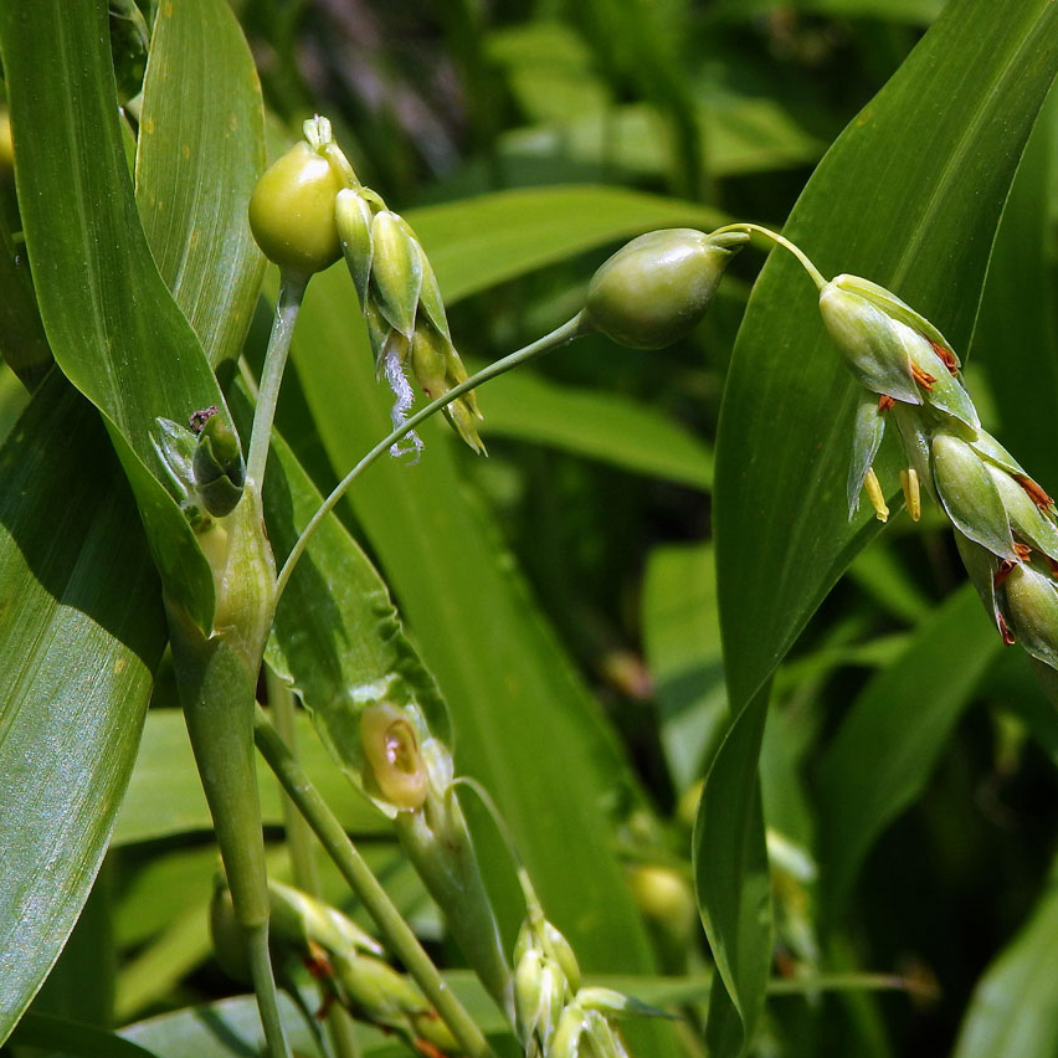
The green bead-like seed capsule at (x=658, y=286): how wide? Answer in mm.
7 mm
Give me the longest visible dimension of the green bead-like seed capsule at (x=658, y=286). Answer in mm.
11 mm
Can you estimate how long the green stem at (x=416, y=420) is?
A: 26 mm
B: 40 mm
A
